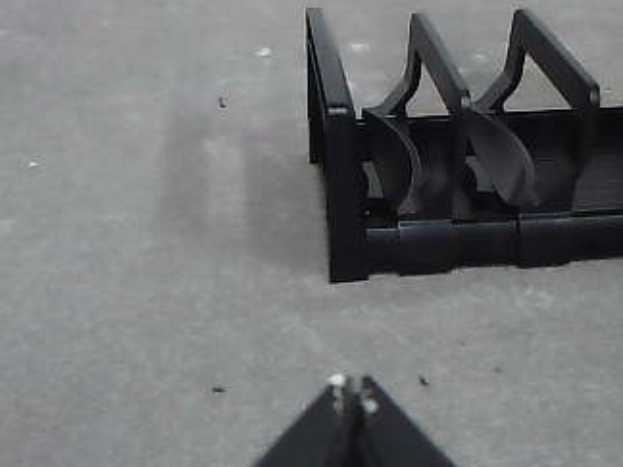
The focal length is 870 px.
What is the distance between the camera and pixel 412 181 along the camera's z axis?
0.385 meters

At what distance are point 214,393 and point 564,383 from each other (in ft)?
0.406

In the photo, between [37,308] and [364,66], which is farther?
[364,66]

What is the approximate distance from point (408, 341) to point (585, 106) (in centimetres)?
12.8

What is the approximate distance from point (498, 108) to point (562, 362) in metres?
0.160

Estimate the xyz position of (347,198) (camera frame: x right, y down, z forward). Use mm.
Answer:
(14, -14, 350)

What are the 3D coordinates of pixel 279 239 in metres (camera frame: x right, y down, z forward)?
(-0.014, 0.003, 0.387)

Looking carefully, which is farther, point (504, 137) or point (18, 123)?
point (18, 123)

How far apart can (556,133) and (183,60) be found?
24.8cm

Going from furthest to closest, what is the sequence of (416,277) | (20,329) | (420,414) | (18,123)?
(18,123) → (416,277) → (20,329) → (420,414)

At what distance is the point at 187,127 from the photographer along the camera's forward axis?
48.0cm

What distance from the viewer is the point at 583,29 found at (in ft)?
1.989

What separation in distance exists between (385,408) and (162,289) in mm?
249

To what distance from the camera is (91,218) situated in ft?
1.324

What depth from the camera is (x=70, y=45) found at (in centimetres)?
58.5

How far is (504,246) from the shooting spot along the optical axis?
14.33 inches

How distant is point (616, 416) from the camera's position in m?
0.293

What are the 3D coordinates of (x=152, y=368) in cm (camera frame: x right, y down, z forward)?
(-5.7, 4.9, 31.8)

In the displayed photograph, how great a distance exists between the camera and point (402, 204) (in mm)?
380

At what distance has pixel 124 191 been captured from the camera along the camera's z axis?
423 mm

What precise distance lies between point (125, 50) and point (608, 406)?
397mm

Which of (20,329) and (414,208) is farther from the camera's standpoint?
(414,208)

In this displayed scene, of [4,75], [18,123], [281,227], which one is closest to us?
[281,227]
